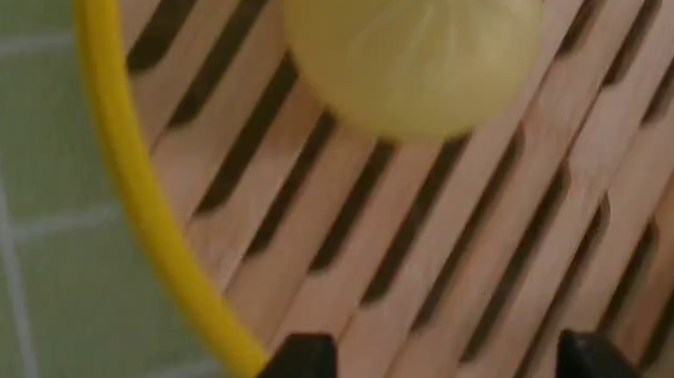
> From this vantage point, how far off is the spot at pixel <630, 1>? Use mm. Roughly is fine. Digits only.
237
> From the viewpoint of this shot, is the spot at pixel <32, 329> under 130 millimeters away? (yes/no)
no
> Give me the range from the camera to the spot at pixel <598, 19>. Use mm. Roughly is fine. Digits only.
235
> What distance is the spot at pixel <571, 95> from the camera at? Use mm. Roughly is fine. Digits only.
234
